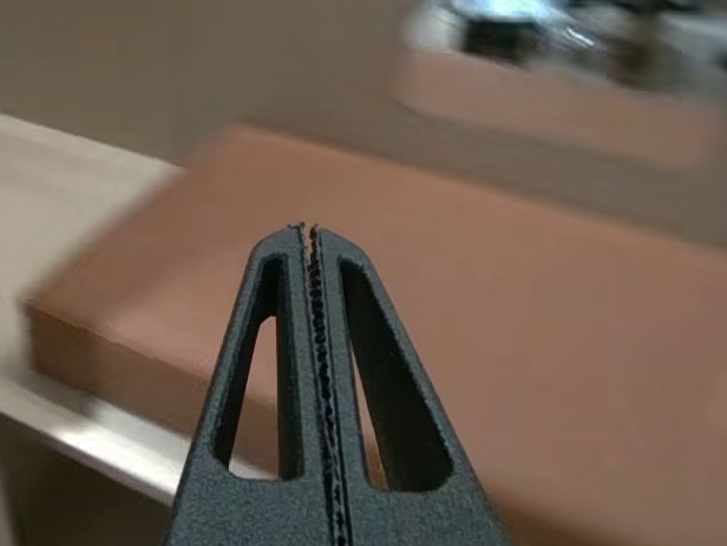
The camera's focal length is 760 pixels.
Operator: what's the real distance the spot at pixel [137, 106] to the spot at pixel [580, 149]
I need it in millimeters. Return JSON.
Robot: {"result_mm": 548}
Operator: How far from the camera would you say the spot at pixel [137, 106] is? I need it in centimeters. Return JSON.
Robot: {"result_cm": 98.5}
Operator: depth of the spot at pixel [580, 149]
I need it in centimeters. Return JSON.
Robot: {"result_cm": 84.8}
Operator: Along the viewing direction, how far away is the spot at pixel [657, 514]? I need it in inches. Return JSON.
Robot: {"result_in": 21.5}
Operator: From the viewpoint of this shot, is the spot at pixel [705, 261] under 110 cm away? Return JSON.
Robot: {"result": true}
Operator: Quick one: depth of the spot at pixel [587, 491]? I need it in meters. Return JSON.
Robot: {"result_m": 0.553}
